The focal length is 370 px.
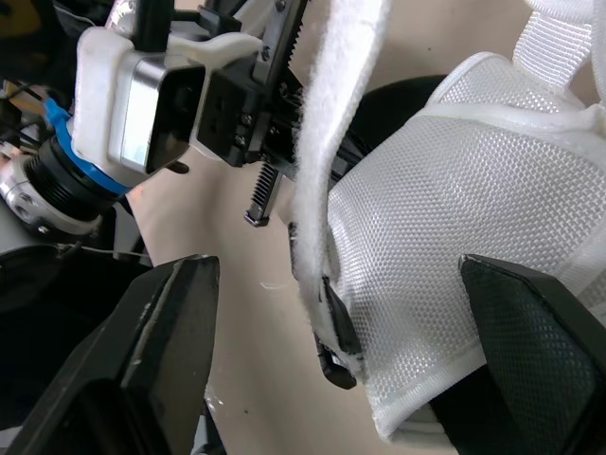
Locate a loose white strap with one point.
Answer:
(331,105)

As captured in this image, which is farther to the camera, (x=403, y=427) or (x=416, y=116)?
(x=416, y=116)

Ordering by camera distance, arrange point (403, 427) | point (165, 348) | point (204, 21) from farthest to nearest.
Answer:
point (204, 21) > point (403, 427) > point (165, 348)

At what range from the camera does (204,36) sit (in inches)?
7.39

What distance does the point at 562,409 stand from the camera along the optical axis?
63mm

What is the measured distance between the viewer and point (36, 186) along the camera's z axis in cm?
22.6

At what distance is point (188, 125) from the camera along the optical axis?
6.27 inches

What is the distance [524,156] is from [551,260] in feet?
0.10

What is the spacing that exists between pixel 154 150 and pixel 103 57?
3.3 centimetres

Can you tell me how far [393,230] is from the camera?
113 mm

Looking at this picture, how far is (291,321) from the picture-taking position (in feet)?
0.63

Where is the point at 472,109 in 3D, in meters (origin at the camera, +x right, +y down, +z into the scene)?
(0.055, -0.039, 0.120)

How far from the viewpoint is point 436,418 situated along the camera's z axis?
0.359ft

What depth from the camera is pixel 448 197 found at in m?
0.11

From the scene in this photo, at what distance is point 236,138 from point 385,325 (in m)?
0.10

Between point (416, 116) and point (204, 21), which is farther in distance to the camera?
point (204, 21)

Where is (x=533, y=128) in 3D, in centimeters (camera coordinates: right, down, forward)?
(6.5, -2.9, 10.5)

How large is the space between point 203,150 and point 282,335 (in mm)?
102
